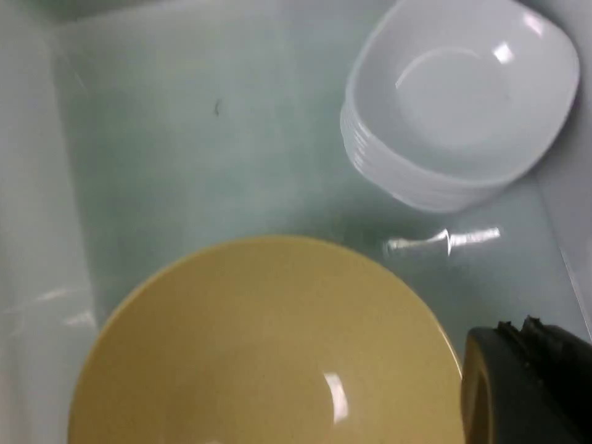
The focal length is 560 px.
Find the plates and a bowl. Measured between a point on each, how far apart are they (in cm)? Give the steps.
Plates: at (457, 98), depth ~ 35.1 cm
Bowl: at (254, 345), depth ~ 35.9 cm
Offset across the image ~ 20.3 cm
Depth offset = 35.9 - 35.1 = 0.8 cm
Total distance = sqrt(offset across the image**2 + depth offset**2) = sqrt(20.3**2 + 0.8**2) = 20.3 cm
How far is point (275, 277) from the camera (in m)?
0.336
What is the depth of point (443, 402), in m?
0.316
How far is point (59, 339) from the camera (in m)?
0.342
